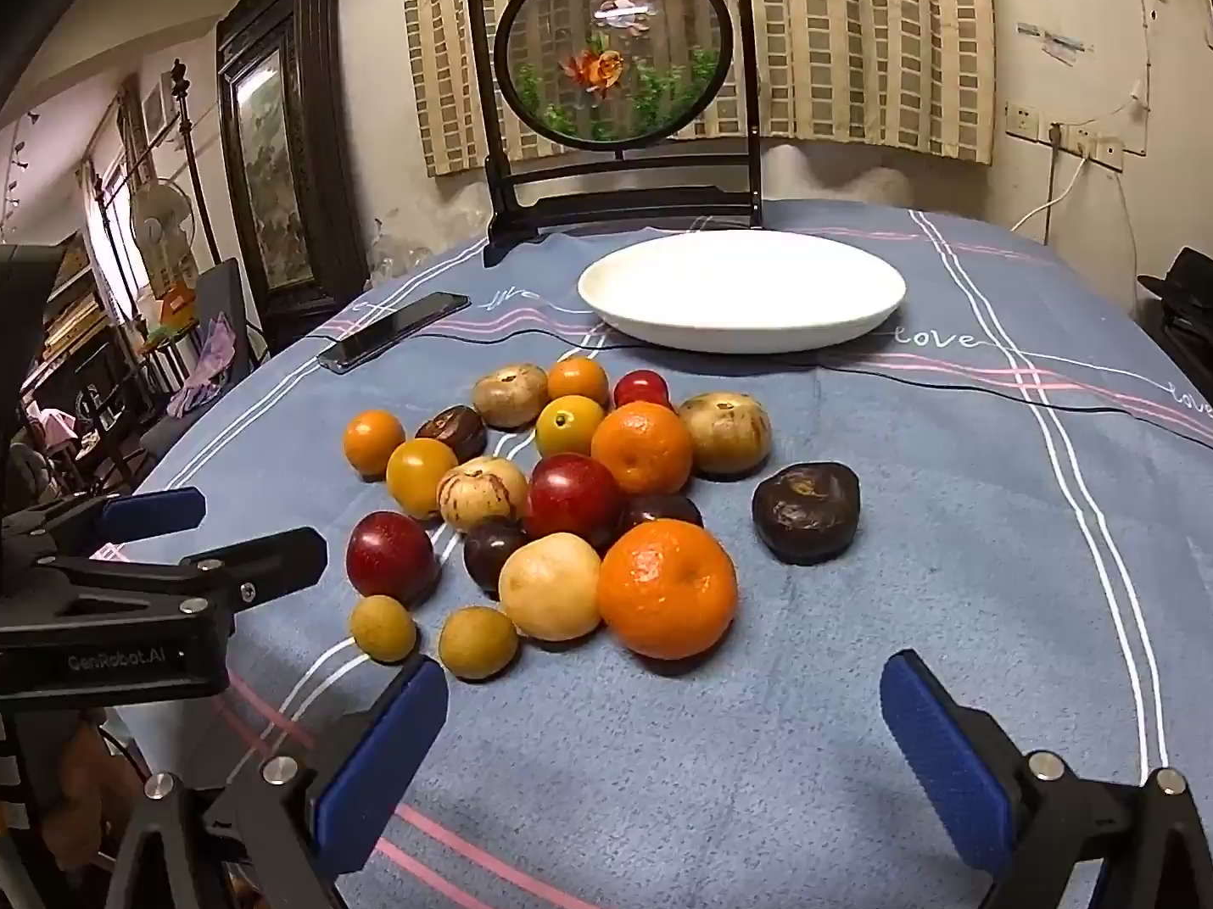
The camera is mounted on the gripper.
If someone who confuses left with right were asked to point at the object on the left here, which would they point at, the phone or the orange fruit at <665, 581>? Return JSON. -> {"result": "the orange fruit"}
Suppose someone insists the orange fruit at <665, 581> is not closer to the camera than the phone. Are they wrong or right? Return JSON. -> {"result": "wrong"}
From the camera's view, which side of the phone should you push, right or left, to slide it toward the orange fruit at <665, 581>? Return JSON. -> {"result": "left"}
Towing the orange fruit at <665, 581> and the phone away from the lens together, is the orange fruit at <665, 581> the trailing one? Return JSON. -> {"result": "yes"}
